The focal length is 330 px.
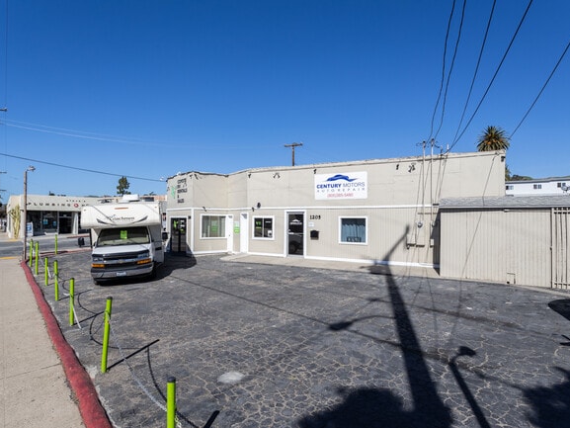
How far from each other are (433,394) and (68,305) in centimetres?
916

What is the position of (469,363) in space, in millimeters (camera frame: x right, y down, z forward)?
(2851, 2305, 5120)

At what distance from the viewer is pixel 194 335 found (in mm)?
6550

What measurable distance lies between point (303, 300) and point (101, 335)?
15.8 feet

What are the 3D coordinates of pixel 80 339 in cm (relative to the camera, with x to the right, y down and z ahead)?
(-394, 242, 650)

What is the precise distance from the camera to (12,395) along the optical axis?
4.55 meters

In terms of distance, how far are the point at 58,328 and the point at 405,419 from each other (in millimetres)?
7016

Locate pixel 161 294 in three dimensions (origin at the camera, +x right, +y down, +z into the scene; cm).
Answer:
(-374, 244, 1020)

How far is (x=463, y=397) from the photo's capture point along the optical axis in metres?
4.14

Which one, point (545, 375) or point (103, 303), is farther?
point (103, 303)

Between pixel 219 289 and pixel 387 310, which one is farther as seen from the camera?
pixel 219 289

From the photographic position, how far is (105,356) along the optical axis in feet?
16.4

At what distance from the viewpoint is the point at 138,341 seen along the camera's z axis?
6.26 meters

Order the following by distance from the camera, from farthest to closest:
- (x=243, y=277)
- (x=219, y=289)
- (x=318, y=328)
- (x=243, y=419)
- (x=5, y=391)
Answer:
(x=243, y=277)
(x=219, y=289)
(x=318, y=328)
(x=5, y=391)
(x=243, y=419)

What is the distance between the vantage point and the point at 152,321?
7.48 meters

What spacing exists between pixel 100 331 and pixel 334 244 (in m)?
11.6

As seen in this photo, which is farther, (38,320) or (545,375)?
(38,320)

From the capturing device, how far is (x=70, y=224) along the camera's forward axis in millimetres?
42998

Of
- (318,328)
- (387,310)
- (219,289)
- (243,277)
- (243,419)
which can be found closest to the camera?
(243,419)

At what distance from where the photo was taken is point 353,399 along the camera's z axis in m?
4.14

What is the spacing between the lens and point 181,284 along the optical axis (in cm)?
1162

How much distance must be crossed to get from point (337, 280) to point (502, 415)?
835 cm

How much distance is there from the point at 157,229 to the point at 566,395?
12.7m
